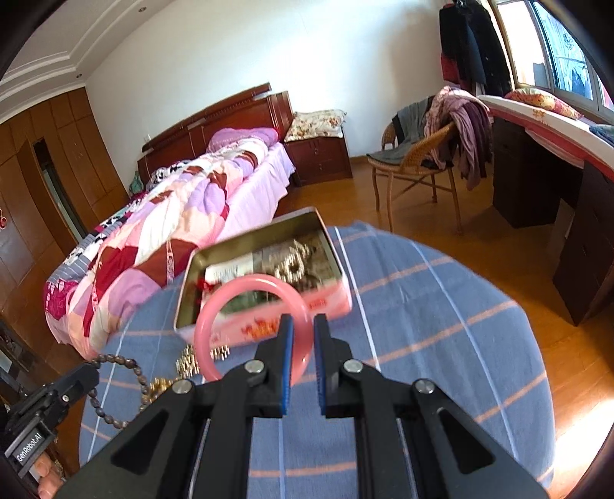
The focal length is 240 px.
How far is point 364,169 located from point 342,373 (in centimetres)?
231.6

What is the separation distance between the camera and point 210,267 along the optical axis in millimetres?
358

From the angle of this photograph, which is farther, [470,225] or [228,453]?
[470,225]

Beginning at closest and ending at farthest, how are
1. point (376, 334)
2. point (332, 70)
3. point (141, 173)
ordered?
point (376, 334) → point (332, 70) → point (141, 173)

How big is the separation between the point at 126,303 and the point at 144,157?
2682 mm

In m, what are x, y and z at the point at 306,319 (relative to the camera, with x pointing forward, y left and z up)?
(0.123, -0.004, -0.031)

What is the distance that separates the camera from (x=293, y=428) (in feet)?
0.539

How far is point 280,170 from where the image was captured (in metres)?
1.710

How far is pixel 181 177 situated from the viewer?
54.77 inches

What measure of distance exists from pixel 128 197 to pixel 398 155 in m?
3.618

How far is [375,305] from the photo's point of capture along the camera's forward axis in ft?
0.776

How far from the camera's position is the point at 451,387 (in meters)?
0.143

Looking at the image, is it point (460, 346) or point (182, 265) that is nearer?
point (460, 346)

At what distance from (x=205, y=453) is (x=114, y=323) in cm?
73.6

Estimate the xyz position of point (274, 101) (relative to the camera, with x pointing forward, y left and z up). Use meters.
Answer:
(1.794, 0.238, 1.476)

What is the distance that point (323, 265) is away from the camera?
301 mm

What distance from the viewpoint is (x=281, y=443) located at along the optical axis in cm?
15.5

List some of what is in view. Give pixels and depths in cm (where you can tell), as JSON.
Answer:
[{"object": "pink bangle", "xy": [246, 286]}, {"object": "tin box", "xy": [338, 286], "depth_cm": 21.9}, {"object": "dark desk", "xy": [537, 184]}, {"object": "wicker chair", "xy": [415, 169], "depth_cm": 92.0}, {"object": "bead bracelet", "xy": [115, 361]}]
